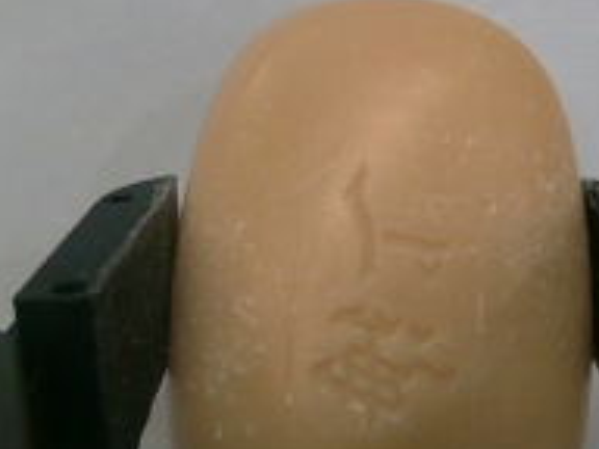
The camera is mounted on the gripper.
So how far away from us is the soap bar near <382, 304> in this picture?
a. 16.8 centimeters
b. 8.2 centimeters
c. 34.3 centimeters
b
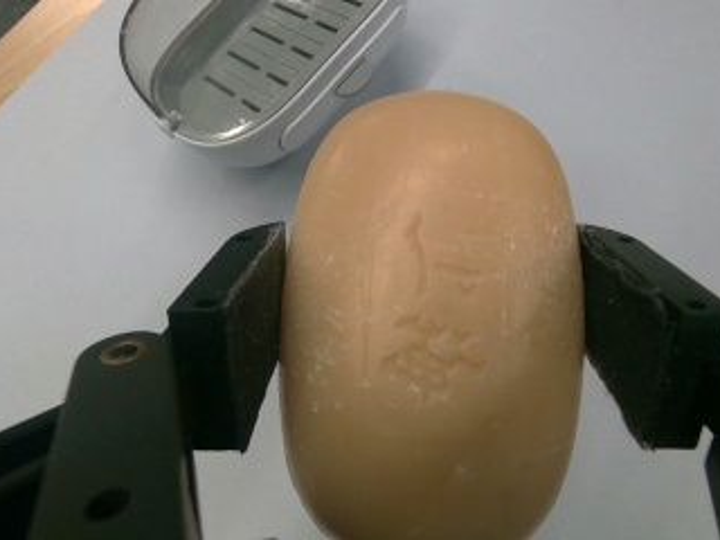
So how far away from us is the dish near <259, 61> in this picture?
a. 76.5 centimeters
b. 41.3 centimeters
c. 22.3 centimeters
c
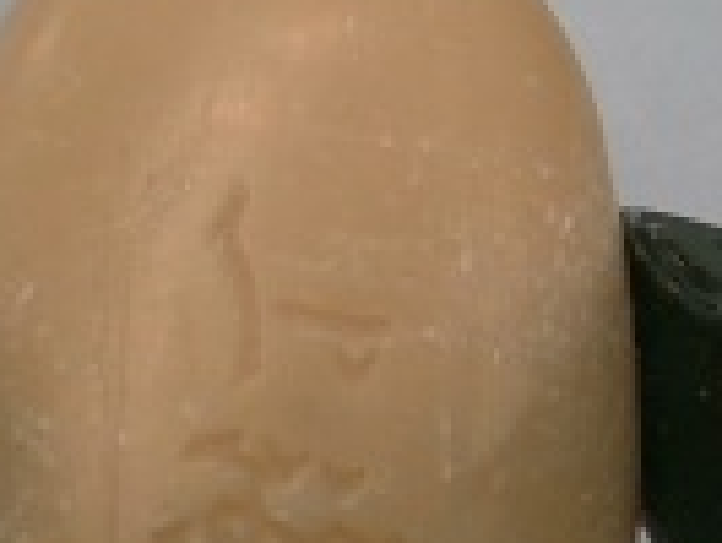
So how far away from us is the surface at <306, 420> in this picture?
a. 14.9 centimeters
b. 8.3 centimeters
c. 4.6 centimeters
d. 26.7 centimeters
b
